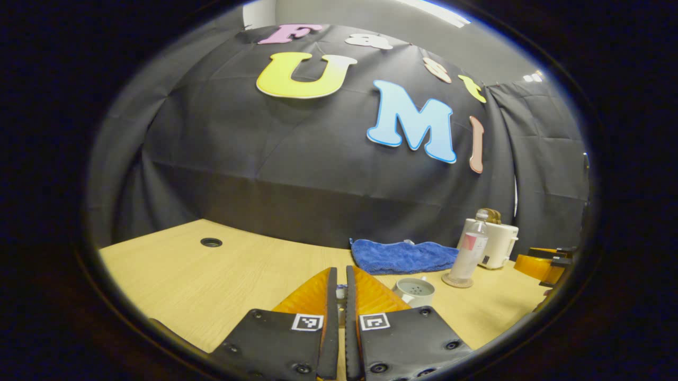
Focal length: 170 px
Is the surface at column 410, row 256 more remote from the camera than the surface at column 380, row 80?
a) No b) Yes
a
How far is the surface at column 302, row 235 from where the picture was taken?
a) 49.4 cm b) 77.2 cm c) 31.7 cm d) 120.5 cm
a
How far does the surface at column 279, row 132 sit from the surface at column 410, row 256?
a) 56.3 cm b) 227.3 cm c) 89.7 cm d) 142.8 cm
a
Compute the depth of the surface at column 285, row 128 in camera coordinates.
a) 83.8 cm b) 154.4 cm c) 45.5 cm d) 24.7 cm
c
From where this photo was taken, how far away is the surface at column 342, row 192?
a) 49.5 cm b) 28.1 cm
a
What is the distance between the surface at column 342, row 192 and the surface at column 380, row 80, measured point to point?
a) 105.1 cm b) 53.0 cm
b
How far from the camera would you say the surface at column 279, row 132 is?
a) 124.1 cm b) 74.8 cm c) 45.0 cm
c
